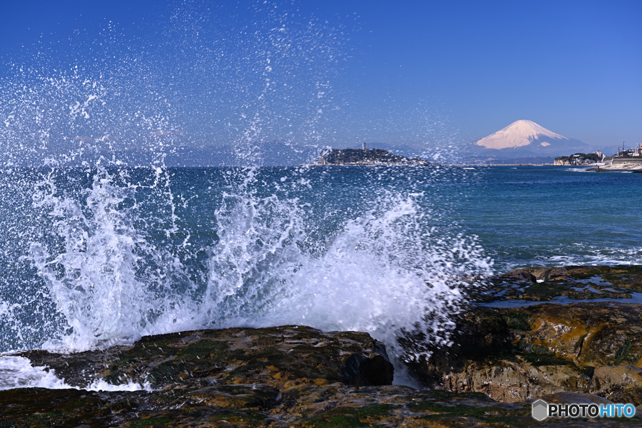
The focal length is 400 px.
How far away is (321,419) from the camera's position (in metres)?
2.97

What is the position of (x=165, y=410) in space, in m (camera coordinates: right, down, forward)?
(-1.24, 1.58, 3.21)

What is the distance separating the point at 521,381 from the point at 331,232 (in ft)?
34.6

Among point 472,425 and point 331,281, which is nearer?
point 472,425

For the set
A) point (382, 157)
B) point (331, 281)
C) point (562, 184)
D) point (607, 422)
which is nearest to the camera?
point (607, 422)

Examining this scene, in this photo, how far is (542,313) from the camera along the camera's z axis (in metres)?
5.57

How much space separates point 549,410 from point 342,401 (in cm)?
155

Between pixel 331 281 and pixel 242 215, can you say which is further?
pixel 242 215

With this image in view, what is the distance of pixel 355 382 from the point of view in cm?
428

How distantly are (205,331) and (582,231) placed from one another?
53.0 feet

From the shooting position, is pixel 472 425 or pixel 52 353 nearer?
pixel 472 425

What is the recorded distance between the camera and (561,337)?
16.7 ft

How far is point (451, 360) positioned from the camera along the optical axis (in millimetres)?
5332

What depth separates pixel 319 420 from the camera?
9.73ft

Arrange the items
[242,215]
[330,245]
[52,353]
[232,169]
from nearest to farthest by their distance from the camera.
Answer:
[52,353] → [242,215] → [330,245] → [232,169]

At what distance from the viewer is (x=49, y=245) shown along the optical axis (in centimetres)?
1330

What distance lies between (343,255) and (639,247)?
10.2m

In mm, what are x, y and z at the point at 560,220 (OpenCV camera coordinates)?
(11552, 302, 19266)

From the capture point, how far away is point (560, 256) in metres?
11.9

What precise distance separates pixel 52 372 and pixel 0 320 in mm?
4424

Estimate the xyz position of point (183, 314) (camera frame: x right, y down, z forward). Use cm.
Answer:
(-226, 166, 658)

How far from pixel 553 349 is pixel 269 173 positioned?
73172 mm

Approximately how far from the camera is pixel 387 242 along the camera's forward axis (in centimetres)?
1187
